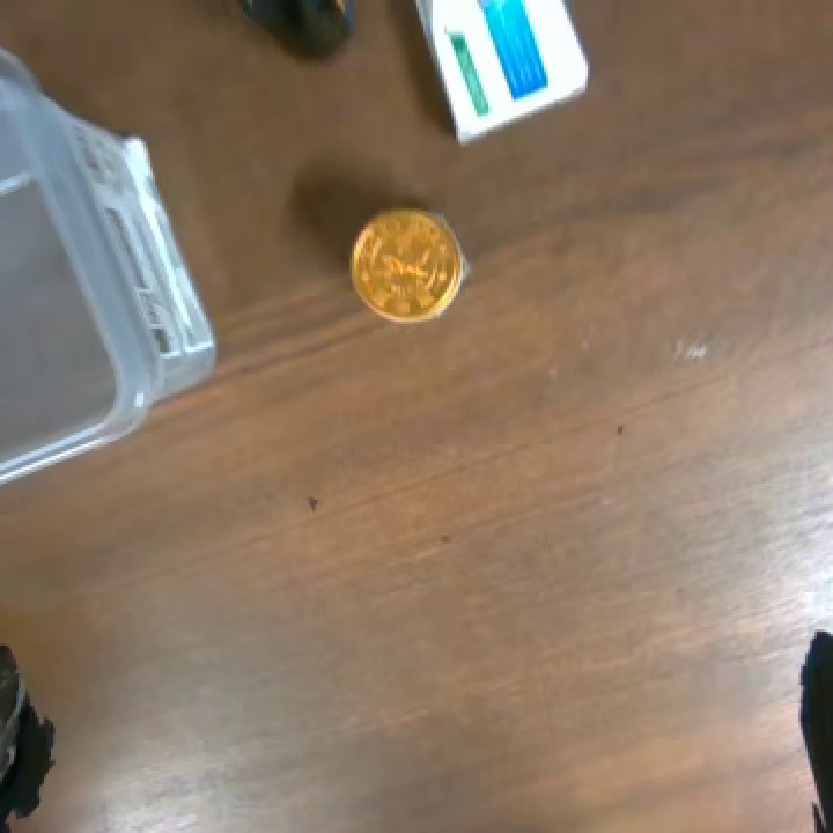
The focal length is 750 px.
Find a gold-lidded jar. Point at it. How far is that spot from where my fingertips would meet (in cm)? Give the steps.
Where the fingertips would meet: pixel (382, 689), depth ≈ 9.5 cm
Gold-lidded jar: pixel (408, 264), depth ≈ 26.7 cm
Ahead = object depth − fingertip depth = 26.7 − 9.5 = 17.2 cm
Right of the fingertips ≈ 0.9 cm
Down from the fingertips ≈ -8.8 cm
Straight-line distance = √(ahead² + right² + down²) = √(17.2² + 0.9² + (-8.8)²) = 19.3 cm
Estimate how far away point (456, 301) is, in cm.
31.9
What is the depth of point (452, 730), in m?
0.357
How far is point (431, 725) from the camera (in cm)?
35.9
